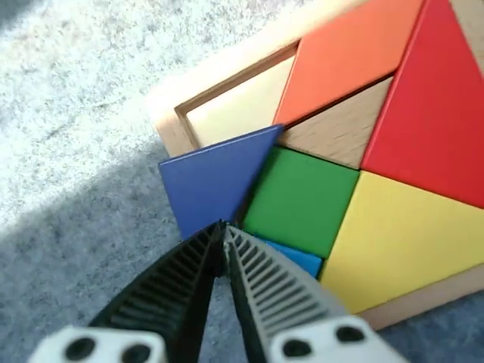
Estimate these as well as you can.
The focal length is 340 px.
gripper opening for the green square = 0.03 m
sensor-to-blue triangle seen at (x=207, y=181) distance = 0.13 m
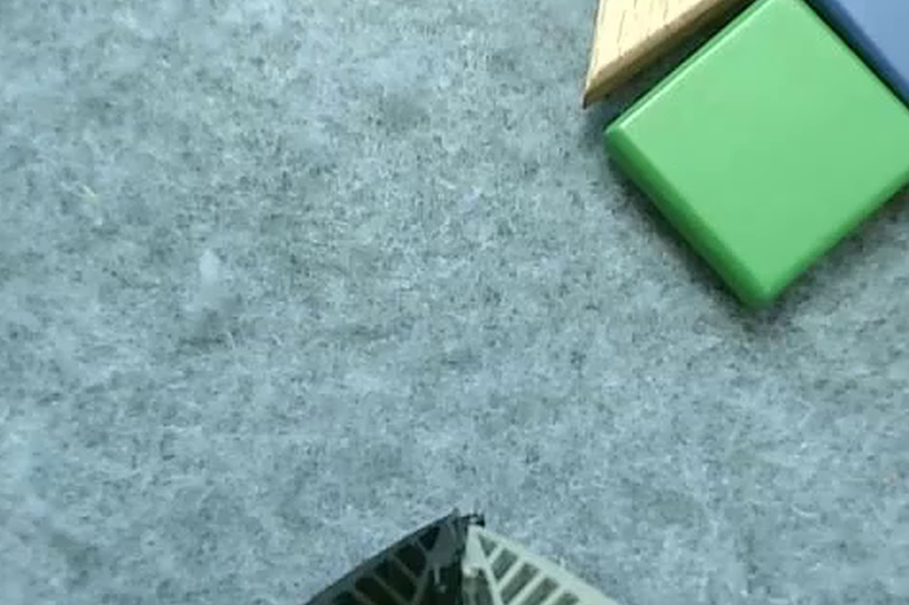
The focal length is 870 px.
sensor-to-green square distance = 0.13 m
